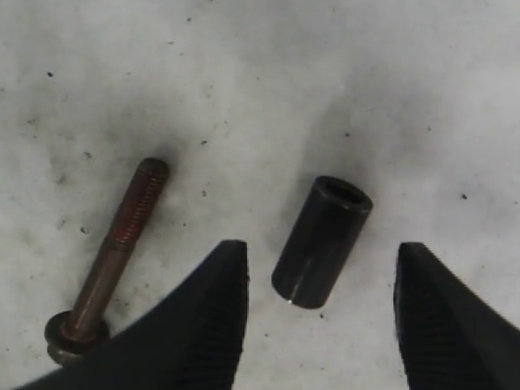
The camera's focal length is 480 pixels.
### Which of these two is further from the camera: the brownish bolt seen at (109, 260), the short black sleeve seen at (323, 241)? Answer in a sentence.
Measured from the camera, the farther of the brownish bolt seen at (109, 260) and the short black sleeve seen at (323, 241) is the brownish bolt.

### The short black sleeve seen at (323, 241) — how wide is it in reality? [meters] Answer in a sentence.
From the image, the width of the short black sleeve seen at (323, 241) is estimated at 0.017 meters.

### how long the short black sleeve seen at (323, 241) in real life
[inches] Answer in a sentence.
The longest side of the short black sleeve seen at (323, 241) is approximately 1.5 inches.

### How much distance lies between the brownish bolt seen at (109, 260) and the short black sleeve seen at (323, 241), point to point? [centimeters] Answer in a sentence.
Taking depth into account, the brownish bolt seen at (109, 260) and the short black sleeve seen at (323, 241) are 7.2 centimeters apart.

